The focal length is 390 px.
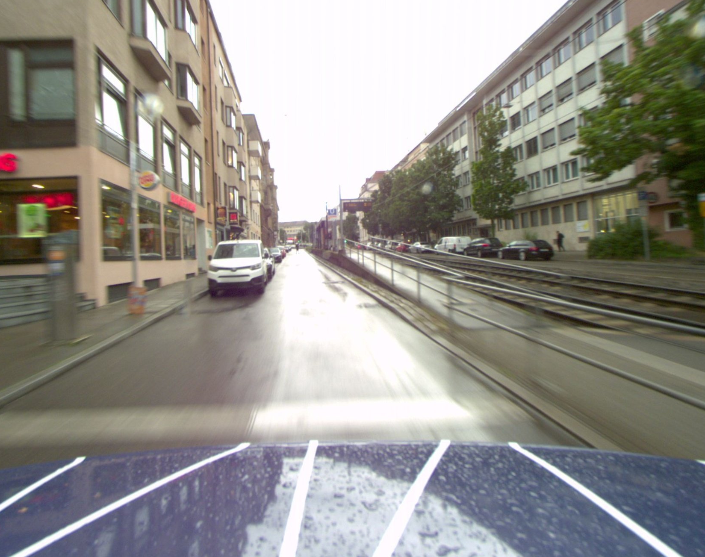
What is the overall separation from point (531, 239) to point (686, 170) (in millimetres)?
13472

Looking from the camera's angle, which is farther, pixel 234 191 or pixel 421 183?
pixel 421 183

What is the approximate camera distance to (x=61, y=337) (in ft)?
18.5

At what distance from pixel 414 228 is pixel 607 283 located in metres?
52.2

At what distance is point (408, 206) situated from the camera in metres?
49.5

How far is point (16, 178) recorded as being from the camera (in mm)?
8690

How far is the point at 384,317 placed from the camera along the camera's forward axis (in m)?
8.57

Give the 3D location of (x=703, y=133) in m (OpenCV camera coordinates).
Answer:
(12.85, -5.44, 15.40)

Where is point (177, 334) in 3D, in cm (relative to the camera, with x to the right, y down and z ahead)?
(-349, 109, 749)

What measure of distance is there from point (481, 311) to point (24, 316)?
9534 millimetres

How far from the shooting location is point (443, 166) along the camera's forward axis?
47.5 m

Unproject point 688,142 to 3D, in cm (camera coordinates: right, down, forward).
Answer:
(1419, -591, 1777)

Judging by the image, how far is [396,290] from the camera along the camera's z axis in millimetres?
11200

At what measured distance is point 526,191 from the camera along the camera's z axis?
37.5m

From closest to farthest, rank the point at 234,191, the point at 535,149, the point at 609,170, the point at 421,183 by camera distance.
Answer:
the point at 609,170 < the point at 234,191 < the point at 535,149 < the point at 421,183

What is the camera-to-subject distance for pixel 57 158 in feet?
28.9

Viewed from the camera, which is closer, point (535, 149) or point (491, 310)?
point (491, 310)

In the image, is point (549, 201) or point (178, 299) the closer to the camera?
point (178, 299)

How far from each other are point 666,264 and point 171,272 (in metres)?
22.1

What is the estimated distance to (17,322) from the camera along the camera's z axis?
708 centimetres

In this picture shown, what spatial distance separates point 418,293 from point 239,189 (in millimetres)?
24228

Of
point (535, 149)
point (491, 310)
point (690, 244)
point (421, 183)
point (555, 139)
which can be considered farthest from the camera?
point (421, 183)

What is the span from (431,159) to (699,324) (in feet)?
147
